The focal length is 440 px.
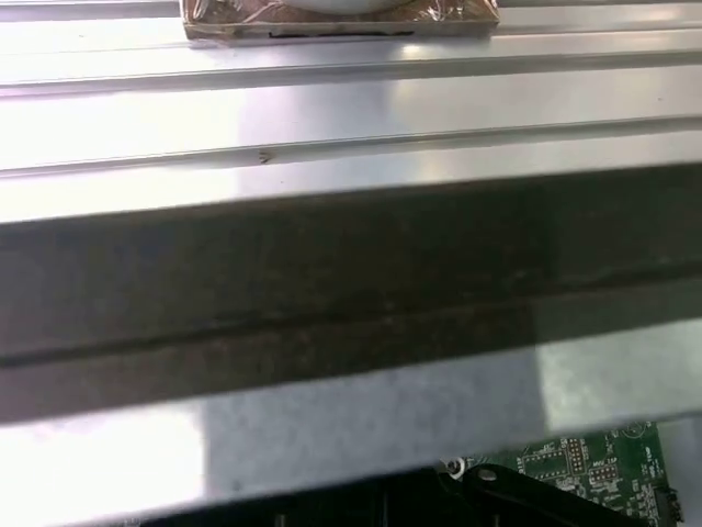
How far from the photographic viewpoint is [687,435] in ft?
0.68

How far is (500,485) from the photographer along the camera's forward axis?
0.340ft

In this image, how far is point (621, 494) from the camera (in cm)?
18.5

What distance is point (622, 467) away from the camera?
18.7 centimetres

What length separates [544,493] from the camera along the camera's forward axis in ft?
0.32

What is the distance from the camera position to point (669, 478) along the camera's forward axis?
20.4 centimetres

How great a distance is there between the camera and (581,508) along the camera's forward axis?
90 millimetres

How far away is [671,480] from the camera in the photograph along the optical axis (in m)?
0.20

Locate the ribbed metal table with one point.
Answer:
(329,109)
